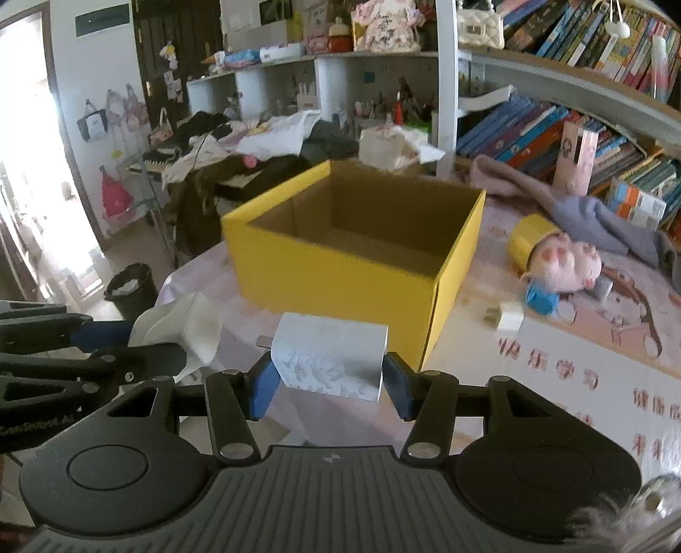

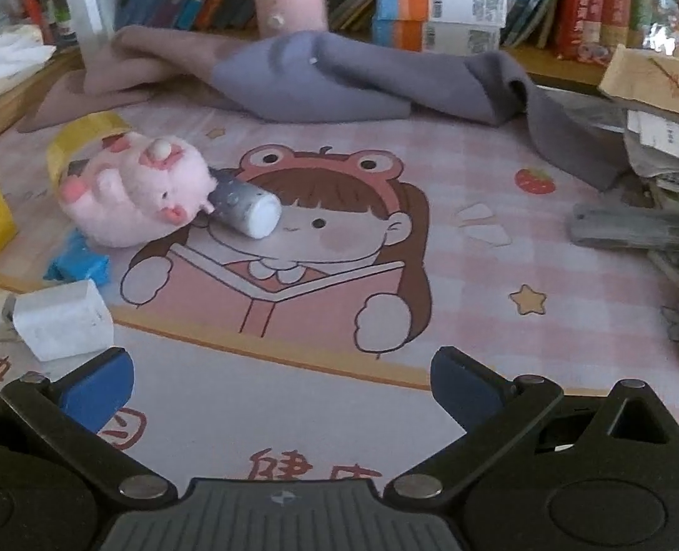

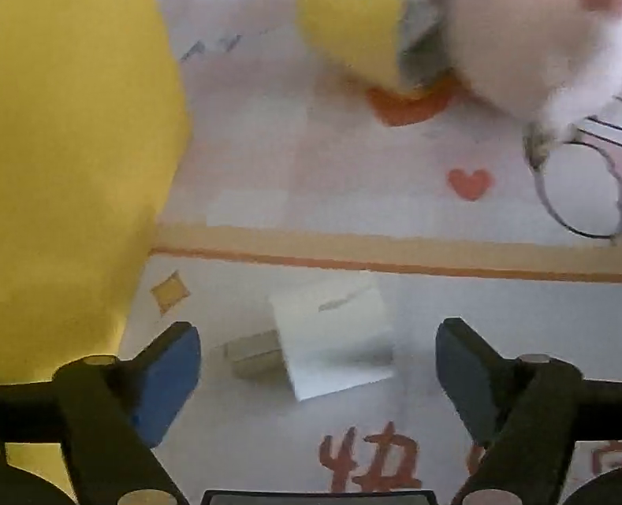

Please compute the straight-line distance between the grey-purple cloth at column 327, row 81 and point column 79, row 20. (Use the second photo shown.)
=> 40.2 centimetres.
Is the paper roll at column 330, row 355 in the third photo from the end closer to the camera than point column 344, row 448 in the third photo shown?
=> Yes.
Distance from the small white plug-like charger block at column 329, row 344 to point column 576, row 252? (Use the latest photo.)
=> 9.7 centimetres.
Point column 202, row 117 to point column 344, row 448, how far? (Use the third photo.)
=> 15.1 centimetres.
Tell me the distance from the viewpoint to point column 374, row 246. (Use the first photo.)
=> 48.4 centimetres.
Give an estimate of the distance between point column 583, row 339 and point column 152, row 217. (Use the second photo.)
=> 28.9 centimetres.
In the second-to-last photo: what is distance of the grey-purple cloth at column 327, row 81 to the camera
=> 43.0 centimetres.
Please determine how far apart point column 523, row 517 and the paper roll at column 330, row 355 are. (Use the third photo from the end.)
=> 9.6 centimetres.
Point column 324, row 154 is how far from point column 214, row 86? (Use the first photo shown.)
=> 93.5 centimetres.
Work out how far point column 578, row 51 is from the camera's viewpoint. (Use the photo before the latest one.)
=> 48.2 centimetres.
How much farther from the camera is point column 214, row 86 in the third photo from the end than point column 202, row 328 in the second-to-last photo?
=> 95.8 centimetres.
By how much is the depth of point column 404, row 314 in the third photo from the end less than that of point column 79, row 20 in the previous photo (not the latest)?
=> 25.6 centimetres.
